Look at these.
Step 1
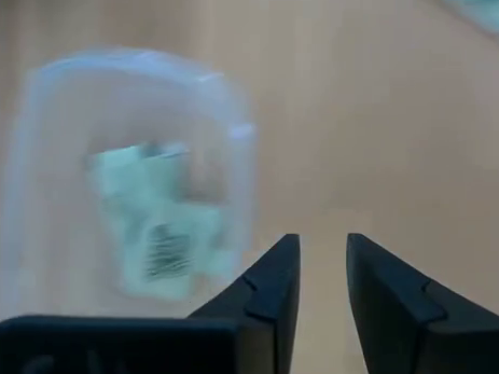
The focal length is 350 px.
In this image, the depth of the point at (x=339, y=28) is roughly 163 mm.
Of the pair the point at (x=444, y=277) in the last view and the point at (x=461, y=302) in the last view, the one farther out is the point at (x=444, y=277) in the last view.
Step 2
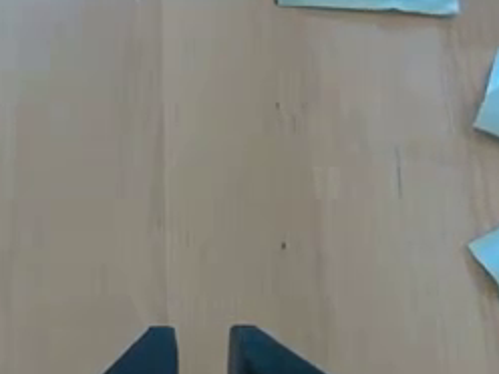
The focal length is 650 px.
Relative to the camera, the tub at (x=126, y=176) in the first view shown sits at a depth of 184 mm.
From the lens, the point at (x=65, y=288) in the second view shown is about 185 mm away.
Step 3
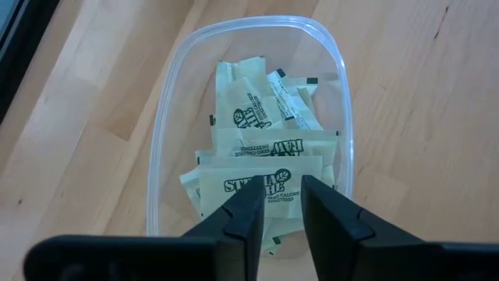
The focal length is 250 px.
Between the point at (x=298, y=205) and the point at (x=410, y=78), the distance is 105 mm.
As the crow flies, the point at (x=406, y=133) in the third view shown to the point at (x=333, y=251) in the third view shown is 107 mm.
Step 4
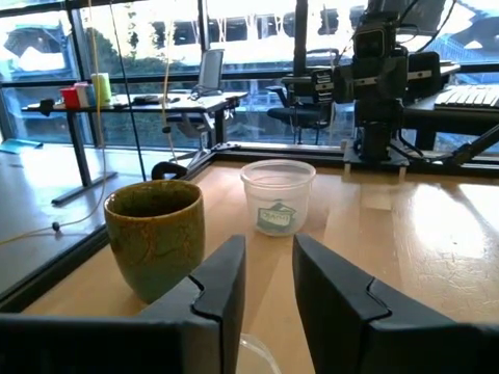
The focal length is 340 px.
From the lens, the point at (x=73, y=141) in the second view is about 203 mm away.
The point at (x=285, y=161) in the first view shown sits 174 mm from the camera.
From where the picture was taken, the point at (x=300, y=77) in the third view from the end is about 226 mm away.
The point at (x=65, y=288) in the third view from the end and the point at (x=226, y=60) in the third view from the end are 93 mm apart.
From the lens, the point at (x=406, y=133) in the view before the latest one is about 144 mm away.
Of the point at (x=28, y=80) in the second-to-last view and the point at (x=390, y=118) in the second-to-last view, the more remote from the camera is the point at (x=28, y=80) in the second-to-last view.
